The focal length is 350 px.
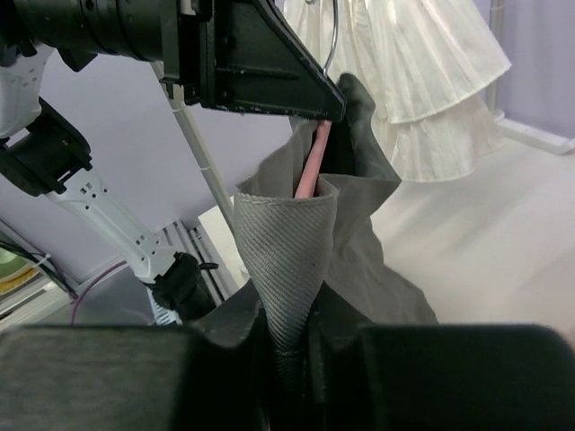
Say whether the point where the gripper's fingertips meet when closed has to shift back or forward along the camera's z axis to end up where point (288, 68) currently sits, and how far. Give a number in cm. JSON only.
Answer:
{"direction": "forward", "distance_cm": 5.1}

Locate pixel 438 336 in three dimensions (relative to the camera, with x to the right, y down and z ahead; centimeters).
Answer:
(1.5, 1.2, 3.4)

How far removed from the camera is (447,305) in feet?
1.767

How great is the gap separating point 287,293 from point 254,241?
1.6 cm

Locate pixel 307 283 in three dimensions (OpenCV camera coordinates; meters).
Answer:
(0.004, 0.017, 0.092)

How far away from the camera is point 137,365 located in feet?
0.118

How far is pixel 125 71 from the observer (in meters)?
0.692

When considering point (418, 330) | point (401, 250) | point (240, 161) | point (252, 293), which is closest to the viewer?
point (418, 330)

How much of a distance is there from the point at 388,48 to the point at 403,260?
349 millimetres

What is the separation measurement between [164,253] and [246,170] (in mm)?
430

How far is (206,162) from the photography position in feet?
1.741

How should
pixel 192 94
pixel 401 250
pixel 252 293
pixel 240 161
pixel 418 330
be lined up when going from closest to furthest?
1. pixel 418 330
2. pixel 252 293
3. pixel 192 94
4. pixel 401 250
5. pixel 240 161

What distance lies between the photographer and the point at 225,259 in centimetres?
76.0

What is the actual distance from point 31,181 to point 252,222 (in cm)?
45.6

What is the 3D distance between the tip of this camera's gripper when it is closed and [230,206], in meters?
0.457

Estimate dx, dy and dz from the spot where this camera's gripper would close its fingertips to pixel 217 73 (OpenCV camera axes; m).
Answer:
(-0.041, -0.105, 0.056)

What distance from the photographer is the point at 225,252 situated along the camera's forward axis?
2.540 feet

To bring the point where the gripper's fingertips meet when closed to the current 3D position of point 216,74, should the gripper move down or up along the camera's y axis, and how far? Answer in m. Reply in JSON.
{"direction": "up", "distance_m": 0.103}

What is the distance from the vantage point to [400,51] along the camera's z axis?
0.425m

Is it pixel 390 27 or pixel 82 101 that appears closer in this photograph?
pixel 390 27

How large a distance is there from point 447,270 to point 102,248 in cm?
77.0

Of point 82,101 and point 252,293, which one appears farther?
point 82,101

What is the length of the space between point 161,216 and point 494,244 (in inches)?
29.13

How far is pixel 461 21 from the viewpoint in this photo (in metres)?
0.373

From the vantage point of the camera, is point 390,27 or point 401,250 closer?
point 390,27

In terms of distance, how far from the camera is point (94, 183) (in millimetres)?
476

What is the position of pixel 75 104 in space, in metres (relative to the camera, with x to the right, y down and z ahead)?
(-0.423, -0.225, 0.681)
